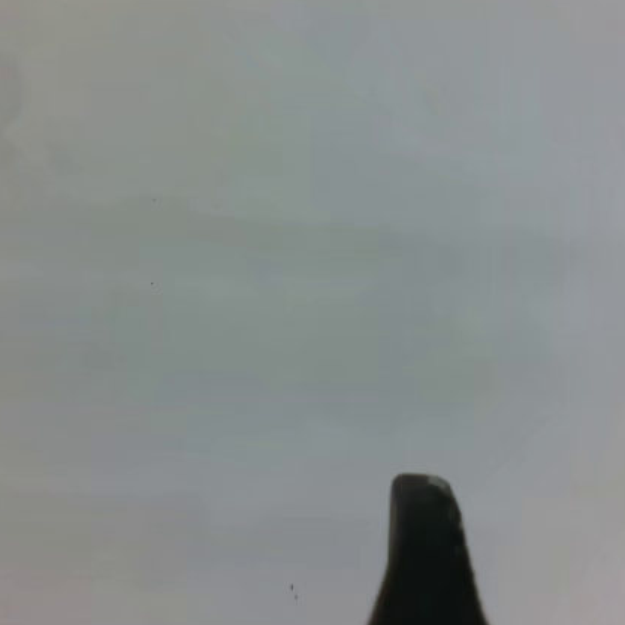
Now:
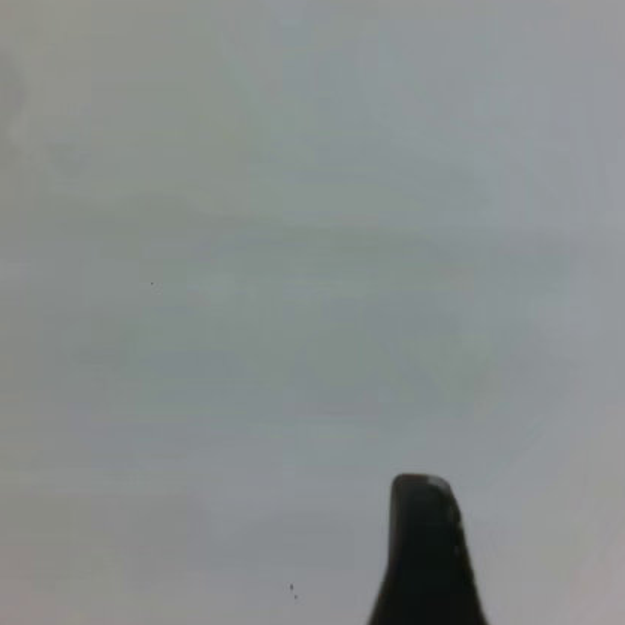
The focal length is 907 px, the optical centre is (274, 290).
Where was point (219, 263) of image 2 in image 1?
[218, 263]
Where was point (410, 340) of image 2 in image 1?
[409, 339]
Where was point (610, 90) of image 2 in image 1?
[610, 90]
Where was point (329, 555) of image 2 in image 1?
[328, 555]
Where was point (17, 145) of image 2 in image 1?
[16, 146]
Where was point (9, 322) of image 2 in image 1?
[9, 322]
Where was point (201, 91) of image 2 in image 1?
[200, 92]
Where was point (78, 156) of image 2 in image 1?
[78, 156]
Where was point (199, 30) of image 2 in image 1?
[199, 30]
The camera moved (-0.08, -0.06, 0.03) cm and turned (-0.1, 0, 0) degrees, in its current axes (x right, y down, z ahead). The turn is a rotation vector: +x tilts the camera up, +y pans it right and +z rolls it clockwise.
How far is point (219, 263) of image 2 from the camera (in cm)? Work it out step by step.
Same point in image 1: (218, 263)
Lens distortion: small
Without the rotation = (218, 263) rotated by (0.1, 0, 0) degrees = (218, 261)
Shift in y = 261 - 263 = -2 px, too small to triangulate
Depth ≈ 53.0 cm
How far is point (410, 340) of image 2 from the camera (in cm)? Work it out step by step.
Same point in image 1: (409, 339)
Lens distortion: small
Without the rotation = (409, 339) rotated by (0.1, 0, 0) degrees = (409, 337)
Shift in y = 337 - 340 = -3 px, too small to triangulate
Depth ≈ 50.9 cm
